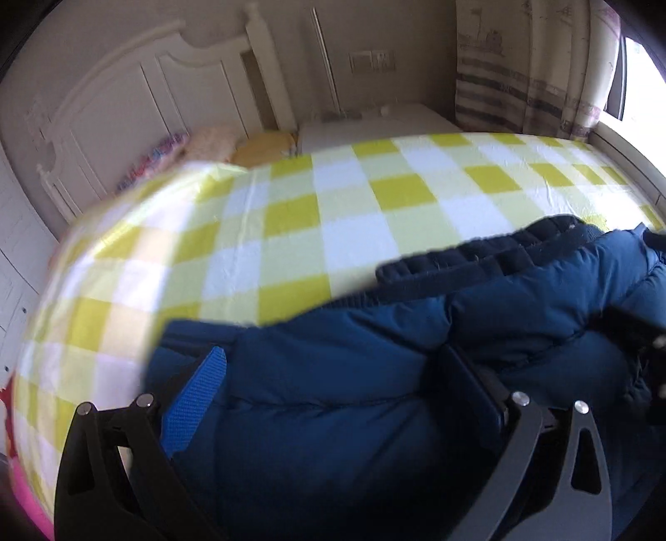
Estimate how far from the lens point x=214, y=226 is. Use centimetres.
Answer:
25.6 centimetres.
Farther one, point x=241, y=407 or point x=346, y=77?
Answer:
Point x=346, y=77.
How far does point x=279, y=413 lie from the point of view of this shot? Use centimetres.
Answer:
10.7 centimetres.
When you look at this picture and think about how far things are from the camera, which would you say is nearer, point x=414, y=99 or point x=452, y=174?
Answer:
Point x=452, y=174.
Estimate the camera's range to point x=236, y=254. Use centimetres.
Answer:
22.1 centimetres.
